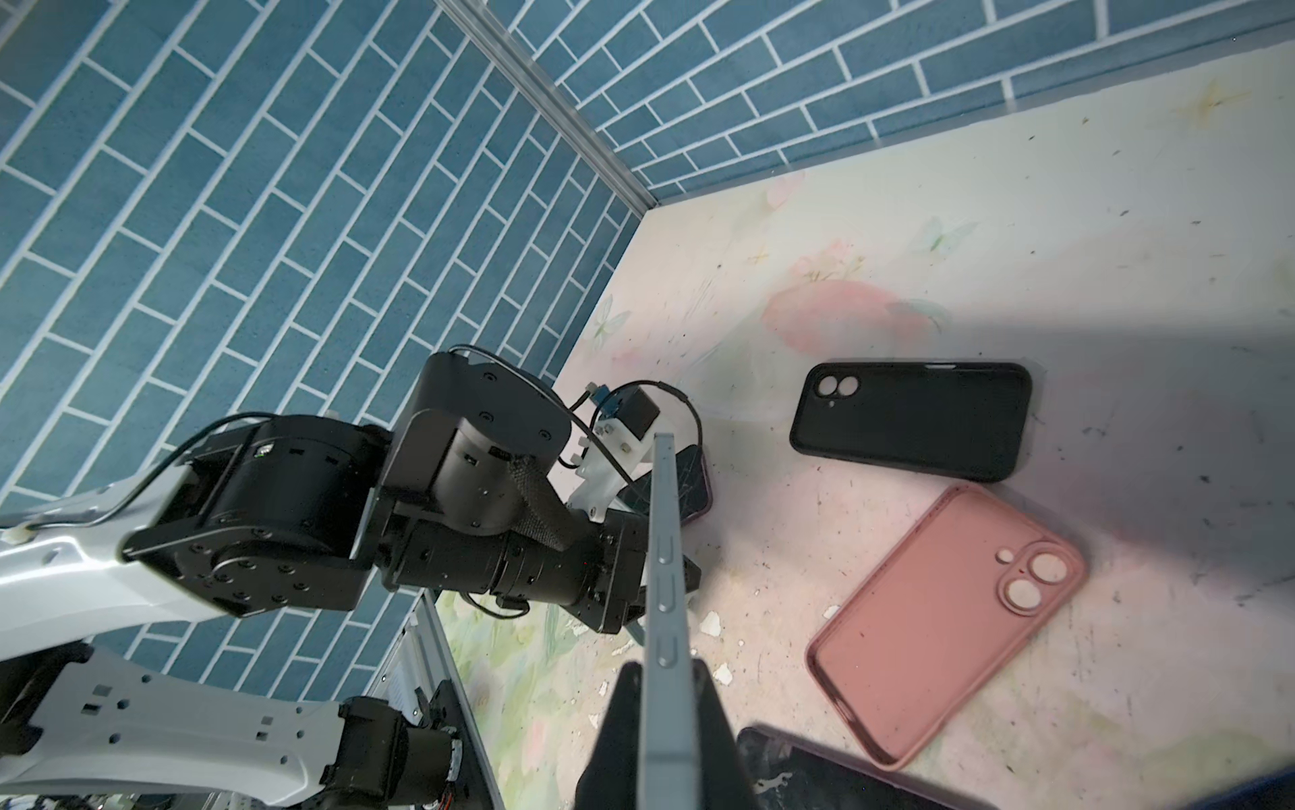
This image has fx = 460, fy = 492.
Would a gripper entering from the left border of the photo reach the black case at (911, 420) sooner than one entering from the right border? -> No
In a selfie-style mirrored version of this photo, is the black case at (911, 420) on the left side? -> Yes
To slip past the pink case at (939, 632) without contact, should the gripper travel along the right or left part of the frame? -> Left
